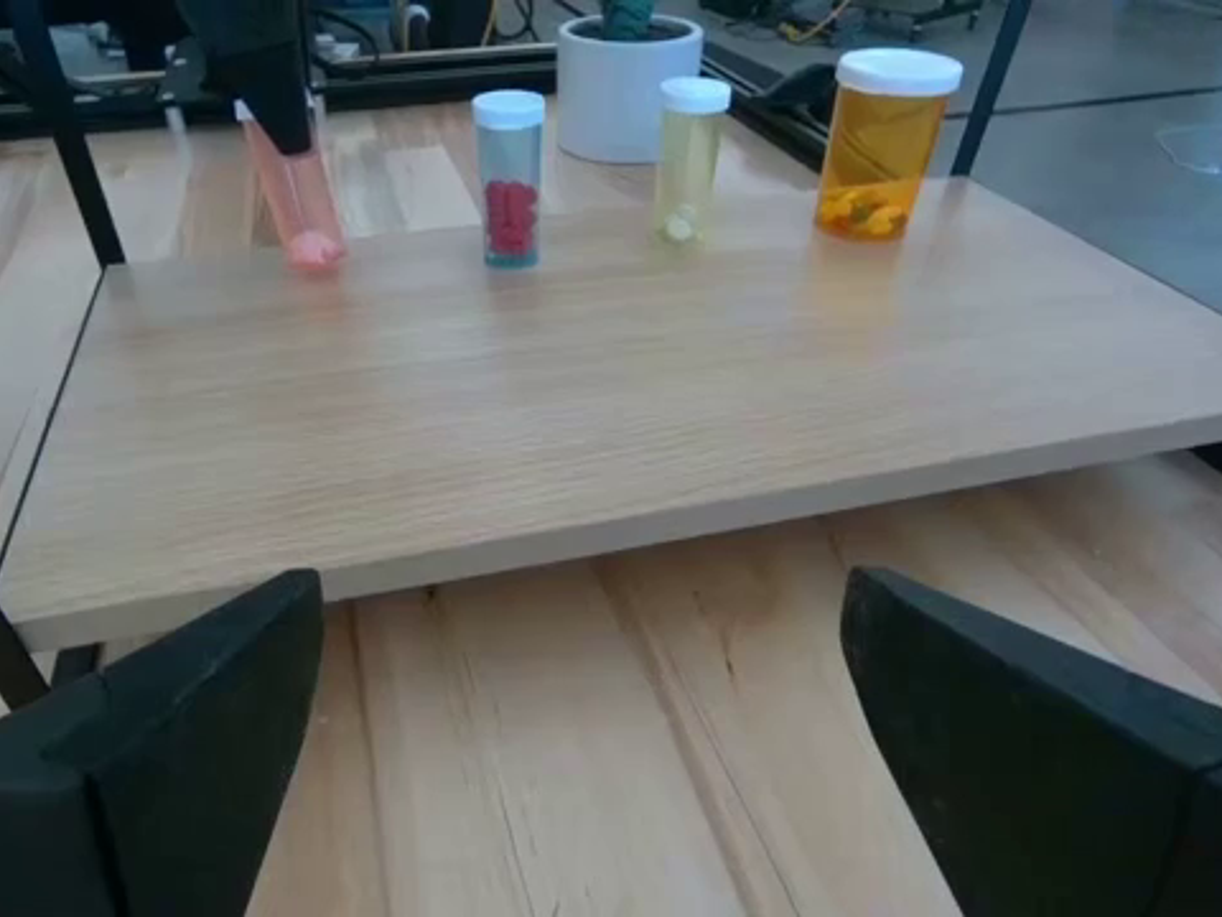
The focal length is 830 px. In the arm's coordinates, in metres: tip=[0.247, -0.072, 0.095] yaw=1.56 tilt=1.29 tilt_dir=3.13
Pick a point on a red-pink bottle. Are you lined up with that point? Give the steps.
Red-pink bottle: pixel (507, 177)
Where the gripper would land, going straight down: below the picture
Offset right in the picture ≈ -0.012 m
Offset up in the picture ≈ 0.255 m
Picture right, in the arm's axes = (cos(yaw), sin(yaw)) = (cos(1.56), sin(1.56)) = (0.011, 1.000)
Picture up, in the arm's axes = (-sin(yaw), cos(yaw)) = (-1.000, 0.011)
Move = offset right · picture right + offset up · picture up = -0.012 · (0.011, 1.000) + 0.255 · (-1.000, 0.011) = (-0.255, -0.009) m
Goal = tip + move = (0.247, -0.072) + (-0.255, -0.009) = (-0.008, -0.081) m
Distance to move = √((-0.255)² + (-0.009)²) = 0.255 m
Lined up (within 0.02 m)? 0.255 ≥ 0.02, so no
